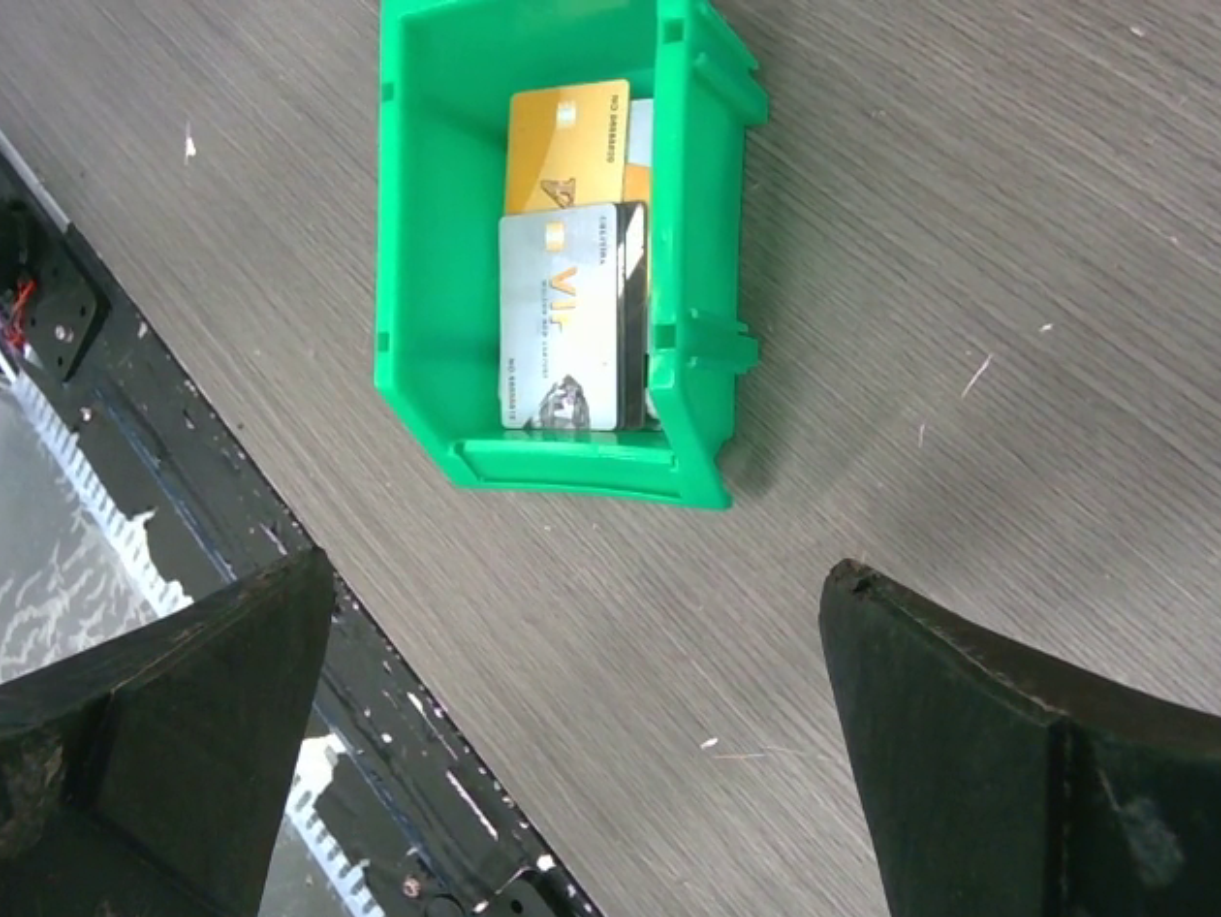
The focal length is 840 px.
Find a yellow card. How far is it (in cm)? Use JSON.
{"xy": [566, 121], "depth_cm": 32.6}
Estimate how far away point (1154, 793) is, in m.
0.063
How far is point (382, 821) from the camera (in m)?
0.421
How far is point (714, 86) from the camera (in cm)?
26.4
